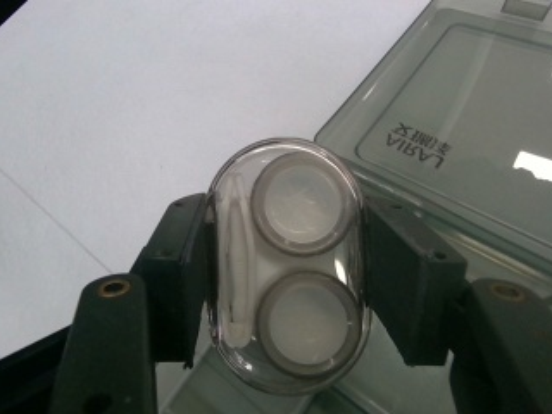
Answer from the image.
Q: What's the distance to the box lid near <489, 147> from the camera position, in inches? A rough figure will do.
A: 7 inches
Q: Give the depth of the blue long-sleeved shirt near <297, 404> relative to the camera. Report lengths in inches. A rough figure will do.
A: There isn't a blue long-sleeved shirt in this view.
